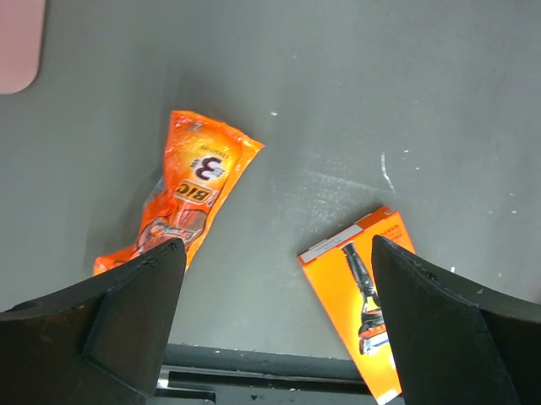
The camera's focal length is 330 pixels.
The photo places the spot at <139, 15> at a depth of 24 cm.
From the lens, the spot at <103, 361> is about 8 cm away.
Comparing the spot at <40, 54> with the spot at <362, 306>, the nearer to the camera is the spot at <40, 54>.
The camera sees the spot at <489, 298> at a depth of 8 cm.
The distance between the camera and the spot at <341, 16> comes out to 27 cm.
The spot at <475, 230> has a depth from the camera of 34 cm.
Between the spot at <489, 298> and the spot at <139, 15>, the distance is 28 cm.
